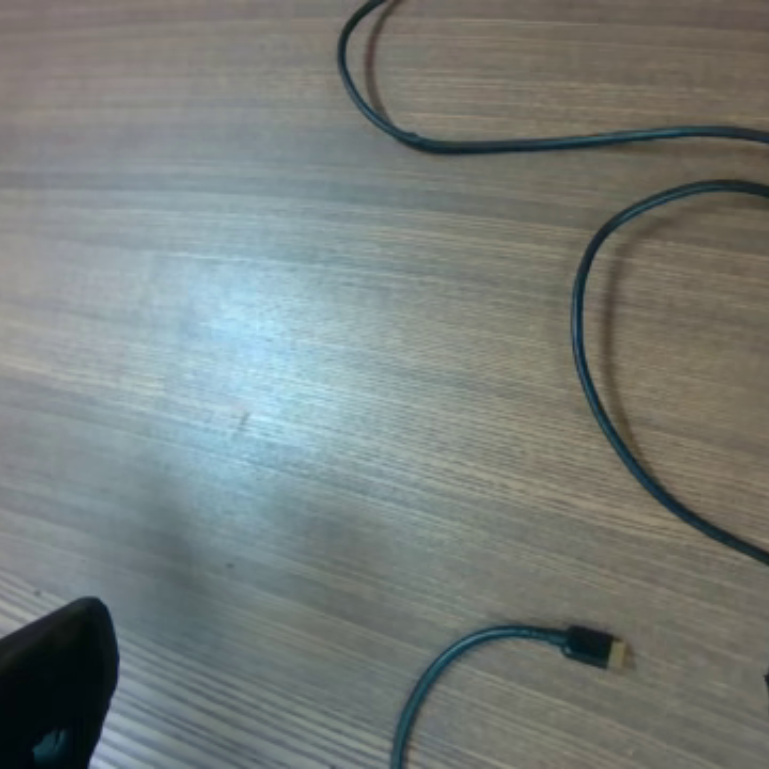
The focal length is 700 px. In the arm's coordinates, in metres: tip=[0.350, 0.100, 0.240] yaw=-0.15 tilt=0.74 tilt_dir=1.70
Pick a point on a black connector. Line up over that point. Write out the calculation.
Black connector: at (592, 648)
Spot straight below the gripper: (584, 597)
Gap right in the image ≈ 0.003 m
Gap up in the image ≈ -0.022 m
Image right, in the arm's axes = (cos(yaw), sin(yaw)) = (cos(-0.15), sin(-0.15)) = (0.989, -0.149)
Image up, in the arm's axes = (-sin(yaw), cos(yaw)) = (0.149, 0.989)
Move = gap right × image right + gap up × image up = 0.003 × (0.989, -0.149) + (-0.022) × (0.149, 0.989) = (0.000, -0.022) m
Target = tip + move = (0.350, 0.100) + (0.000, -0.022) = (0.350, 0.078) m
Distance to move = √(0.000² + (-0.022)²) = 0.022 m
Lined up before moving (within 0.02 m)? 0.022 ≥ 0.02, so no
